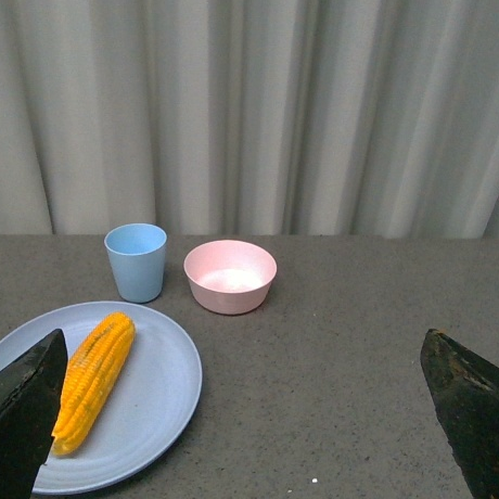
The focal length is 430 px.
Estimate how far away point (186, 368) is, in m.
0.443
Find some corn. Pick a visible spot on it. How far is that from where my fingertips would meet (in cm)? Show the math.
Where the fingertips would meet: at (234, 340), depth ≈ 10.0 cm
Corn: at (93, 381), depth ≈ 39.1 cm
Forward = object depth − fingertip depth = 39.1 − 10.0 = 29.1 cm
Right of the fingertips ≈ -10.5 cm
Down from the fingertips ≈ 10.2 cm
Straight-line distance = √(forward² + right² + down²) = √(29.1² + (-10.5)² + 10.2²) = 32.6 cm
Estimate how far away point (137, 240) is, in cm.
58.0
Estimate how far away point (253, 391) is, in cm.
43.9
